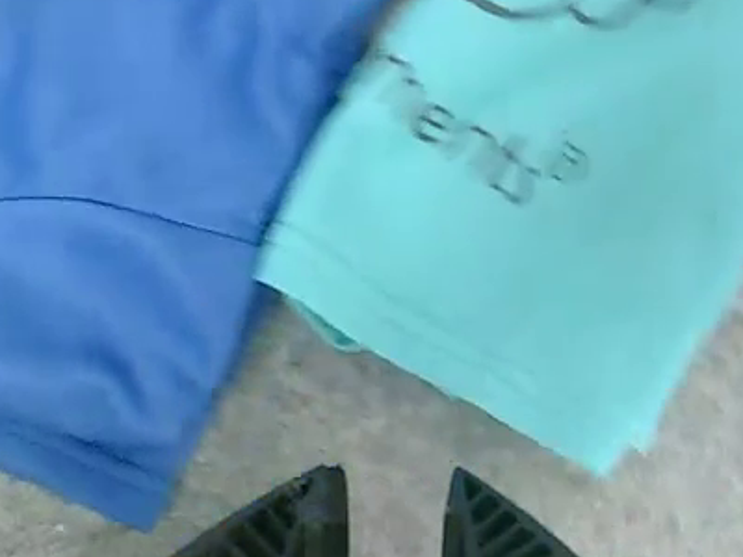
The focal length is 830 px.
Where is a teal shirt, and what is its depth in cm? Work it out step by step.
Position in the image: (535, 195)
Edges: (384, 30), (740, 281)
Size in pixels = √((740 - 384)² + (281 - 30)²) = 436 px
Physical size ≈ 13.1 cm
Depth = focal length · physical size / size in pixels = 830 · 13.1 / 436 = 24.9 cm
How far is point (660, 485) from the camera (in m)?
0.298
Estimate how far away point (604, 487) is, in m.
0.293
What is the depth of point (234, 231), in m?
0.240
